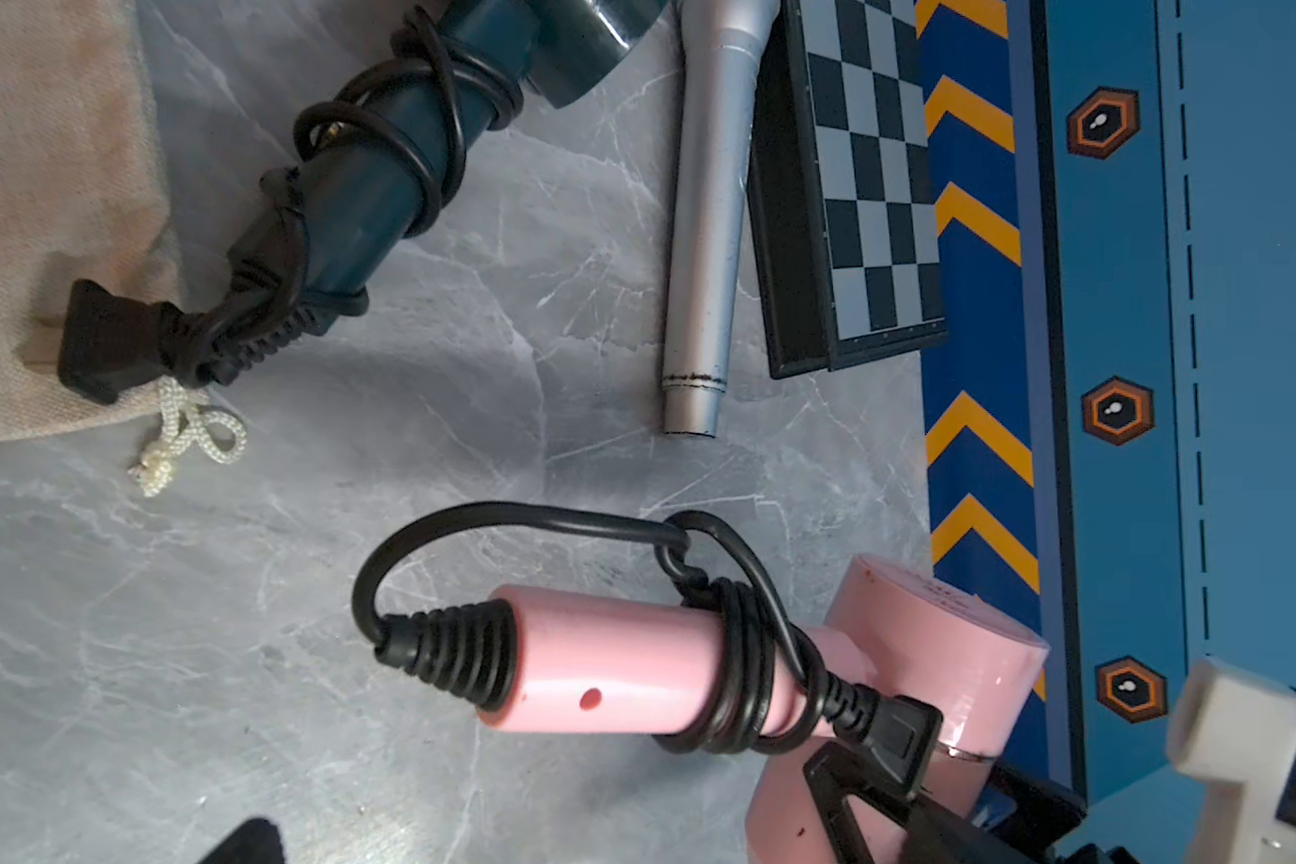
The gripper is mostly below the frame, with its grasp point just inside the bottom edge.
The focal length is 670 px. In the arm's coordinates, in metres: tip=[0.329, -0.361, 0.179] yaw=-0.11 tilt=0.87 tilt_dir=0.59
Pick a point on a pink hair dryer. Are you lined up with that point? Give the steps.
Pink hair dryer: pixel (611, 662)
Where the gripper would land if it went straight down: (257, 662)
Error right in the picture ~ 0.048 m
Error up in the picture ~ 0.010 m
Picture right, in the arm's axes = (cos(yaw), sin(yaw)) = (cos(-0.11), sin(-0.11)) = (0.994, -0.110)
Picture up, in the arm's axes = (-sin(yaw), cos(yaw)) = (0.110, 0.994)
Move = error right * picture right + error up * picture up = 0.048 * (0.994, -0.110) + 0.010 * (0.110, 0.994) = (0.049, 0.005) m
Goal = tip + move = (0.329, -0.361) + (0.049, 0.005) = (0.378, -0.356) m
Distance to move = sqrt(0.049**2 + 0.005**2) = 0.049 m
Lined up (within 0.02 m)? 0.049 >= 0.02, so no
